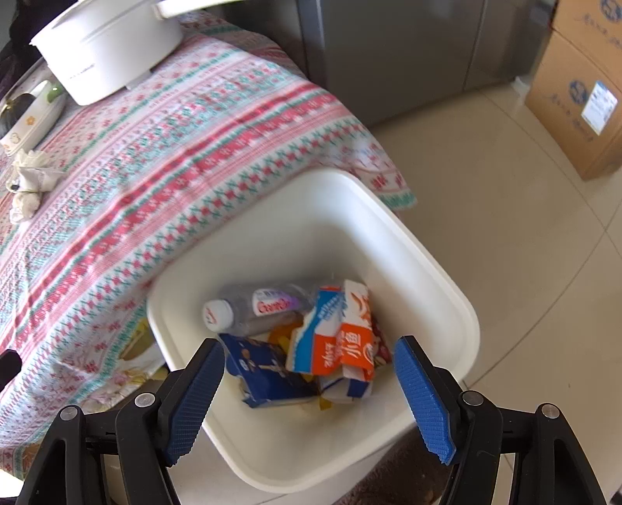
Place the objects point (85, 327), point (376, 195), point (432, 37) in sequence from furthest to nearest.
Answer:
point (432, 37) > point (376, 195) > point (85, 327)

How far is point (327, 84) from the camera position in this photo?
39.9cm

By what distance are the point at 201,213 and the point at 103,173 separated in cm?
17.6

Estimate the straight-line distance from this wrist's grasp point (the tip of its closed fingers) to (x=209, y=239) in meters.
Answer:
0.140

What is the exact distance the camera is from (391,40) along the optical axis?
368 mm

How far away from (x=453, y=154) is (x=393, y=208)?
394 millimetres

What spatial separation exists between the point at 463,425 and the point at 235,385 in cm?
24.4

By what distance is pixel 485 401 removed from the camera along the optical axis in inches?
2.56

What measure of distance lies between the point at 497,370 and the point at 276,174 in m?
0.482

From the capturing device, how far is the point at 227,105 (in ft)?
0.819

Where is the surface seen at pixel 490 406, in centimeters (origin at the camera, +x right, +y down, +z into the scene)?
(5.6, 4.6, 6.2)

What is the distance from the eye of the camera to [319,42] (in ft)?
1.096

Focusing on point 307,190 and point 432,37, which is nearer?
point 307,190

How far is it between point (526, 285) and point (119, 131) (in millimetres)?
742

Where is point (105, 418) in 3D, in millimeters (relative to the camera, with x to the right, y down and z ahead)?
(-60, 47, 53)

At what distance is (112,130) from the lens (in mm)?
278

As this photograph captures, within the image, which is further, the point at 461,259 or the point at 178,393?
the point at 461,259

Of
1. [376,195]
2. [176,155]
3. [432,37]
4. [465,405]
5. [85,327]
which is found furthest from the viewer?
[432,37]

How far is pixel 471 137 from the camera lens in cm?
55.8

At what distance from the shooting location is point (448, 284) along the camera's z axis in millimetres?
205

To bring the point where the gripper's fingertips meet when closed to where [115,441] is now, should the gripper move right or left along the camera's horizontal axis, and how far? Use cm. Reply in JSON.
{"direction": "left", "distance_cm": 5.3}

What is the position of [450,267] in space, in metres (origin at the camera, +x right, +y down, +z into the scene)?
(0.252, 0.016, 0.445)

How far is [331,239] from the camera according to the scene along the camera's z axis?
34.7 cm

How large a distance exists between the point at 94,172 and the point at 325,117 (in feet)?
0.924

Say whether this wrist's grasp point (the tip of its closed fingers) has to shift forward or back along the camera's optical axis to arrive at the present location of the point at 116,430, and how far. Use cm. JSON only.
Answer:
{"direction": "back", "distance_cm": 8.1}

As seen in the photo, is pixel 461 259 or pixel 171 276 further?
pixel 461 259

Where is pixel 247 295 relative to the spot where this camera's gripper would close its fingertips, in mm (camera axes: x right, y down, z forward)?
(-73, 6, 180)
